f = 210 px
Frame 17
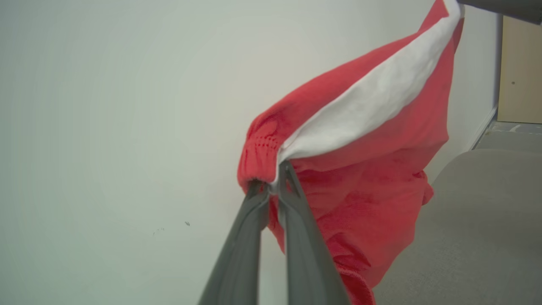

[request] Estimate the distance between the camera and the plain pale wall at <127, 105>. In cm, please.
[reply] 24.0
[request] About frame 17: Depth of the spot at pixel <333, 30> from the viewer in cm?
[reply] 39.6
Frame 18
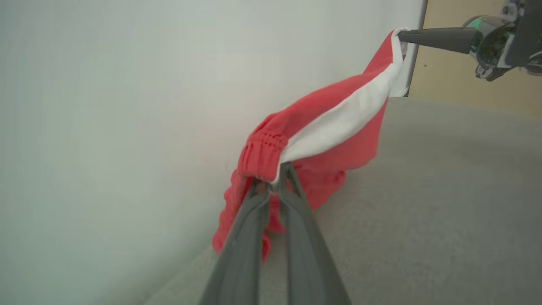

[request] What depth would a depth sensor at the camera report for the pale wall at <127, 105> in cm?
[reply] 24.5
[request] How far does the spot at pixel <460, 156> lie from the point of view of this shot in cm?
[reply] 37.3
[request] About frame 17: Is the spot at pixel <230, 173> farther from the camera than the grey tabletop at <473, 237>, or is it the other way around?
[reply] grey tabletop at <473, 237>
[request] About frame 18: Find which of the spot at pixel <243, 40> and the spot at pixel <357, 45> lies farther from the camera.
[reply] spot at pixel <357, 45>
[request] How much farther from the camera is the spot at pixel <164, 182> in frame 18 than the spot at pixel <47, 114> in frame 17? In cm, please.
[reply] 10.0
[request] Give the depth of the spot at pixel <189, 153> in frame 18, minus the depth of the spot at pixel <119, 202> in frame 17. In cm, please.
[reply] 7.4
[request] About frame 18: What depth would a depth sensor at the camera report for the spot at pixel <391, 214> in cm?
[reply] 27.6
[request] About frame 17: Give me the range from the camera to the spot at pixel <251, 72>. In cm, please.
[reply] 31.7
